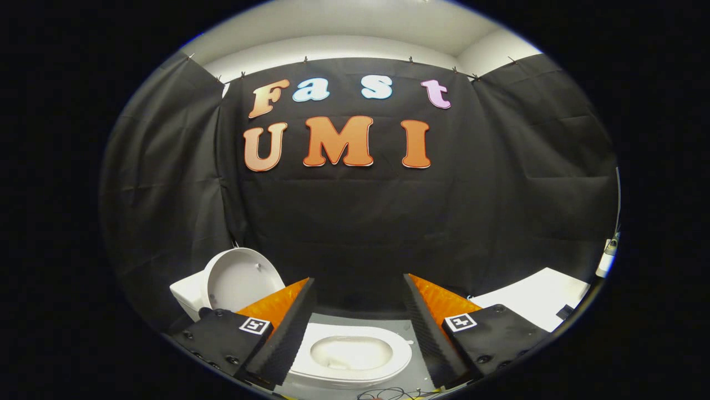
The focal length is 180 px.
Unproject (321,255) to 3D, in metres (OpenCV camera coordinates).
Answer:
(-0.243, 0.338, 1.072)

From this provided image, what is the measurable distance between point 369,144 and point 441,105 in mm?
644

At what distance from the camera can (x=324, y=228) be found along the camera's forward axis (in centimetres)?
104.0

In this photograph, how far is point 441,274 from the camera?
1025 mm

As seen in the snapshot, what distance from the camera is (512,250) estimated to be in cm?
90.6

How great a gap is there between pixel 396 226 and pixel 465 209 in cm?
45.6

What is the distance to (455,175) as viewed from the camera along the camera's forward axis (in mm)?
989

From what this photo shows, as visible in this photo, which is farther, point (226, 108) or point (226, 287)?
point (226, 108)

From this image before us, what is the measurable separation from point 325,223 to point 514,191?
4.113 feet

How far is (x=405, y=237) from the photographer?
1.019m

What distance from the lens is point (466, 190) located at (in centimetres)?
98.8

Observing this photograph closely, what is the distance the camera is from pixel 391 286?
3.499 feet

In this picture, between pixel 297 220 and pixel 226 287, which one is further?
pixel 297 220

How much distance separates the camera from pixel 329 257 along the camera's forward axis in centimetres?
106.8

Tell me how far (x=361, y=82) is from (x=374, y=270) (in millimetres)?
1450

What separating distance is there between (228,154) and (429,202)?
4.657ft

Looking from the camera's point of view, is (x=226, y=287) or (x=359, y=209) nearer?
(x=226, y=287)

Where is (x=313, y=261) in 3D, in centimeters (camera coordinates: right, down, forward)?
(-30.3, 39.3, 108.5)

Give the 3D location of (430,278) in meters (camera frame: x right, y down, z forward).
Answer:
(0.454, 0.528, 1.035)

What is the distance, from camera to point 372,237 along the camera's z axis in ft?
3.370

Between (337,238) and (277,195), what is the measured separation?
1.559 ft
